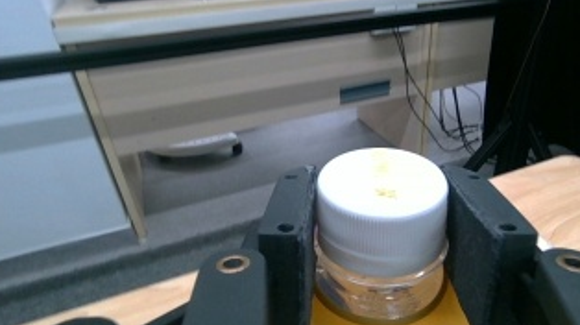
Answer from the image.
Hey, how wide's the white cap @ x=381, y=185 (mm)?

27

